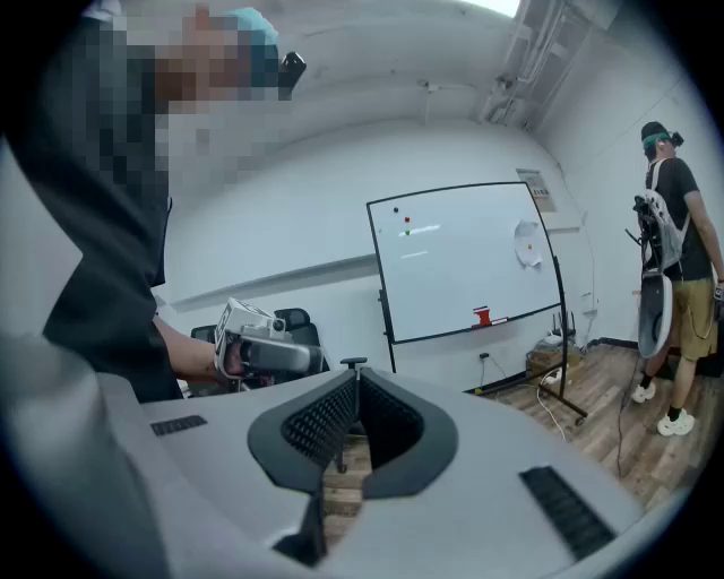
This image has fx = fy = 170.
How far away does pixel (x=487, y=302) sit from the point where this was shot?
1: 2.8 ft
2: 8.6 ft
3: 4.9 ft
1
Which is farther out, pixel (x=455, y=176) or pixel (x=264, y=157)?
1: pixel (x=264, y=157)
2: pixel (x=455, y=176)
1
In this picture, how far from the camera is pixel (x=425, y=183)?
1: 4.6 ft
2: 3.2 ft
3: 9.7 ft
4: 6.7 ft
1
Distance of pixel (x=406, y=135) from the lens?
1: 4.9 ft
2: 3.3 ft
1
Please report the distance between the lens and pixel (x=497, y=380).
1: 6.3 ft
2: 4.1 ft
2
